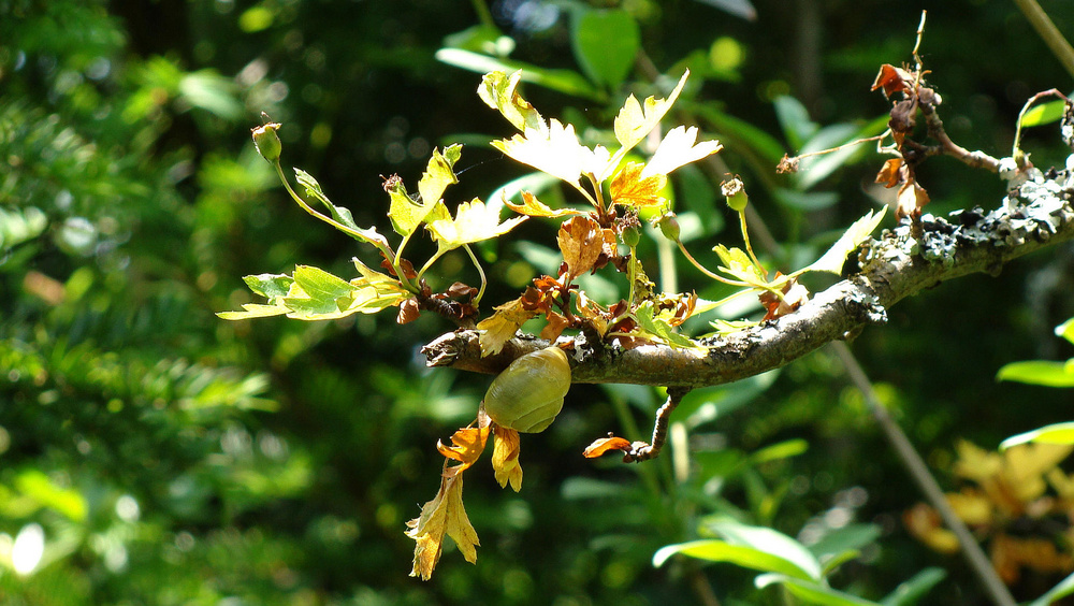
From where the picture was taken, the leaf stem @ (708, 272) is about 0.210 metres away.
From where the picture was taken, the small branch fork @ (657, 429) is about 0.214 metres away.
From where the picture was taken, the yellow leaf @ (556, 153) is about 0.212 metres away.
From where the picture was taken, the snail shell is about 0.194 metres away.
From where the picture was taken, the point at (882, 278) is about 0.225 metres away.
From where the picture was taken, the curled dry leaf @ (449, 503) is about 0.213 metres away.
